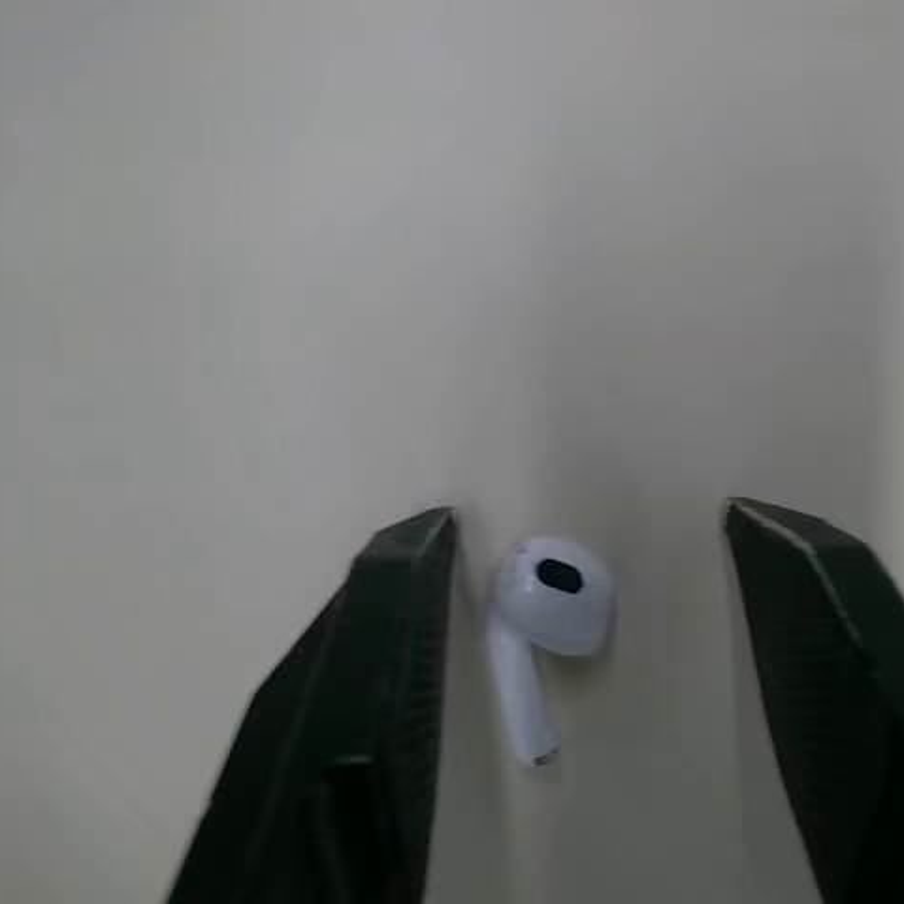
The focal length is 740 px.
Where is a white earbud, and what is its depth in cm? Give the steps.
Pixel: (554, 592)
Endpoints: (502, 719), (581, 546)
Size in the image = sqrt((581 - 502)**2 + (719 - 546)**2) = 190 px
True size ~ 2.6 cm
Depth = focal length * true size / size in the image = 740 * 2.6 / 190 = 10.1 cm
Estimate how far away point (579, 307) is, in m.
0.100
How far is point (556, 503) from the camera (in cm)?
10.2
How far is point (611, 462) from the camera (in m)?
0.102
